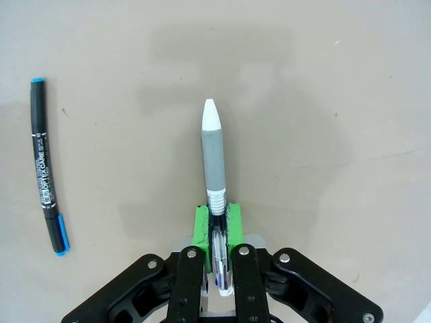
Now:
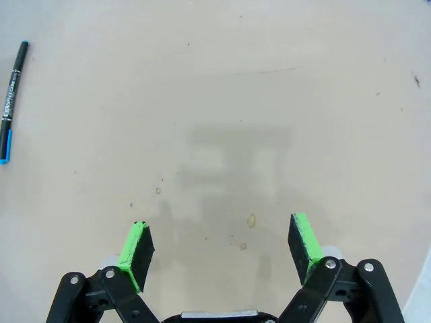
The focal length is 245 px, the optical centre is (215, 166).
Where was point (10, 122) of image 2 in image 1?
[56, 206]
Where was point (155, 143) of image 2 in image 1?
[285, 236]
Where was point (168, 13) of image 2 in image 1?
[305, 57]
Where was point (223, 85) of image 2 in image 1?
[363, 172]
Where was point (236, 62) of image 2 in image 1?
[378, 144]
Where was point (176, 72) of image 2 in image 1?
[316, 156]
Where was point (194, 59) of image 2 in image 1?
[339, 139]
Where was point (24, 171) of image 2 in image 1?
[100, 260]
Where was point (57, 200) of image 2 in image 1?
hidden
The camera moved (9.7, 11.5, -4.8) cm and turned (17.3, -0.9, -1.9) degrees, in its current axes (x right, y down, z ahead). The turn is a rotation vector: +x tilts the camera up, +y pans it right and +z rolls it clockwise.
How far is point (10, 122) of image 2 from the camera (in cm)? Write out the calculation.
Same point in image 1: (56, 206)
Lens distortion: too large to triangulate
Estimated depth ≈ 18.5 cm
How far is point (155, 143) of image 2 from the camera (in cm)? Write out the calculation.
Same point in image 1: (285, 236)
Lens distortion: small
With the camera's turn undone = (285, 236) rotated by (-17.3, 0.9, 1.9) degrees = (296, 330)
Parallax in y = 330 − 143 = 187 px
Pixels from centre = 330 − 166 = 164 px
Depth = (focal length × move down − pixels from centre × move ahead) / parallax = (245 × 11.5 − 164 × (-4.8)) / 187 = (2817.5 − (-787.2)) / 187 = 3604.7 / 187 = 19.3 cm
